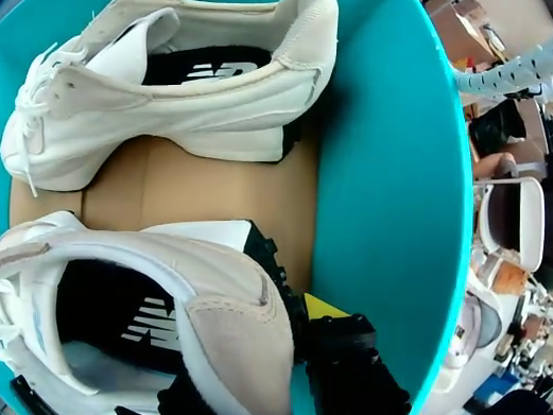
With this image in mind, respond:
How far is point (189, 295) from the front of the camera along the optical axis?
0.06m

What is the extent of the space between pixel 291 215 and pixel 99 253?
0.467 feet

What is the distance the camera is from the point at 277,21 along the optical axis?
0.316 ft

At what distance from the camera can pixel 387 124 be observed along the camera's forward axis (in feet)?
0.33

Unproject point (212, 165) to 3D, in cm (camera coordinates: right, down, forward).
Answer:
(-5.0, -3.3, 17.0)

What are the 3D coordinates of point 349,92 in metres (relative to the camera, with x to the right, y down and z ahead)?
(0.052, -0.082, 0.140)

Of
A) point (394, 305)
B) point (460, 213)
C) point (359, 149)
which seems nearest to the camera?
point (460, 213)

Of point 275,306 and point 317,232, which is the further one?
point 317,232

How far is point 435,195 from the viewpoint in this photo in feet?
0.24

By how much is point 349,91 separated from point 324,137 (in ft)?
0.16

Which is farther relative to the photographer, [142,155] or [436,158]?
[142,155]

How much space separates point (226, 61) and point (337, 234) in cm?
14.6

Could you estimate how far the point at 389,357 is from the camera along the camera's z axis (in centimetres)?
8.2

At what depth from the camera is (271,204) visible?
17.9cm

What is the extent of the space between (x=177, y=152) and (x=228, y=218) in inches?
2.66

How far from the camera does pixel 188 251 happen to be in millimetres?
80

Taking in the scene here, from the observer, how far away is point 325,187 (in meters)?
0.17

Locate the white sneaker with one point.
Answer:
[180,81]
